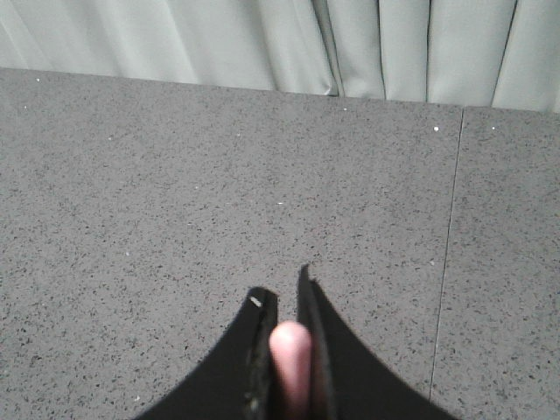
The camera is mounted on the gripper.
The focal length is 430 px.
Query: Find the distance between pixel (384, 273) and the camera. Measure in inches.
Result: roughly 13.8 inches
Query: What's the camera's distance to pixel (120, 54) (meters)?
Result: roughly 0.633 meters
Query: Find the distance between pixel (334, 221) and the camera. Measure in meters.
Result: roughly 0.397 meters
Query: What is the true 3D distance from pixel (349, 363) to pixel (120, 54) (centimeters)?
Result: roughly 65.3 centimeters
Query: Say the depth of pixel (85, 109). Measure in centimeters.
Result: roughly 60.0 centimeters
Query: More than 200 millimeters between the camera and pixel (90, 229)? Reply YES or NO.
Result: YES
